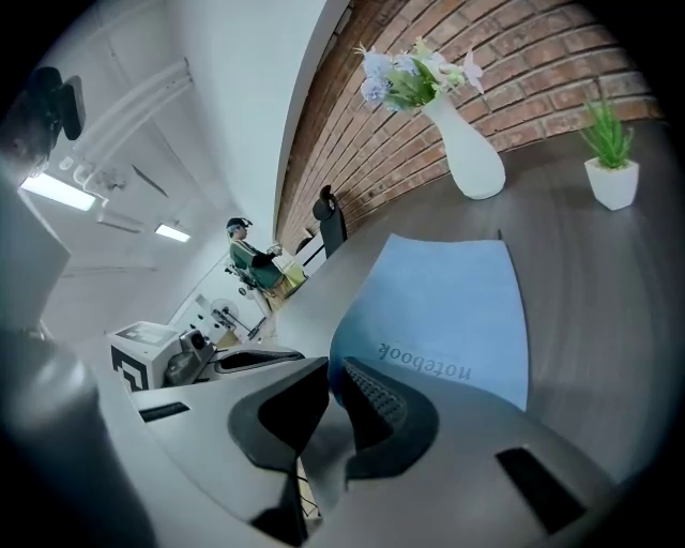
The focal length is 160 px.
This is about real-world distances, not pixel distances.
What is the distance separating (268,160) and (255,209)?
1601 mm

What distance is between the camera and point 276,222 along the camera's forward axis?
7.981 feet

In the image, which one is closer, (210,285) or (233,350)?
(233,350)

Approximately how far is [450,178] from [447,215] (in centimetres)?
29.1

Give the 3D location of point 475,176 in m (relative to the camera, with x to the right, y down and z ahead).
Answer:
(0.245, -0.185, 0.211)

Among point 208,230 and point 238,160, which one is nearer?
point 238,160

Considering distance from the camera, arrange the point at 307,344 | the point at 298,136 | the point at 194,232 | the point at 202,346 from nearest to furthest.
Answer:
1. the point at 202,346
2. the point at 307,344
3. the point at 298,136
4. the point at 194,232

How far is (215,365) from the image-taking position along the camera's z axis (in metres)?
0.129

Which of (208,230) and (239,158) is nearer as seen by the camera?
(239,158)

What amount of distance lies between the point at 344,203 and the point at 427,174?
0.635 meters

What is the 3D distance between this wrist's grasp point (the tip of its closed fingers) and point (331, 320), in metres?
0.216

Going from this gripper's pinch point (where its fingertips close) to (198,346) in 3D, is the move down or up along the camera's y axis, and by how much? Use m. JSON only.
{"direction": "down", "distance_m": 0.020}

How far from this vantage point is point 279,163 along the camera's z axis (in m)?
0.957

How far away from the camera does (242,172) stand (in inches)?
60.44

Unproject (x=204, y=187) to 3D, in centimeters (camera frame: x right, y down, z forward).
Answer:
(-262.9, -177.5, 236.3)

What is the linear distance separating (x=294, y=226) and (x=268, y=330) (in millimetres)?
2361

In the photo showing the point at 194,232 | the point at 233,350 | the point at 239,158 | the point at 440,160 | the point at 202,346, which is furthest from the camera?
the point at 194,232

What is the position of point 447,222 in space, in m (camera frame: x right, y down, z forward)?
(0.211, -0.110, 0.271)

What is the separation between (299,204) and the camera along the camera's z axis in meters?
1.567

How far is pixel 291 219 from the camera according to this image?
2031 millimetres

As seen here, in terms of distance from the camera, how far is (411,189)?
0.654 m

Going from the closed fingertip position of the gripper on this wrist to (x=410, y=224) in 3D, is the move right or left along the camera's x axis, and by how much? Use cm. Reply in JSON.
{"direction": "right", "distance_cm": 19.1}

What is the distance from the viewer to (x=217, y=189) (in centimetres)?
272.5

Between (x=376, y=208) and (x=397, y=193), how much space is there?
0.636 feet

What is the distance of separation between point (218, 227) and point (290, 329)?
4391mm

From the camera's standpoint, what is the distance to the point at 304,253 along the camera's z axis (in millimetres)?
1376

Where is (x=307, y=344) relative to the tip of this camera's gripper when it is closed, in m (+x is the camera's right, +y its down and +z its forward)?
(-0.058, 0.080, 0.206)
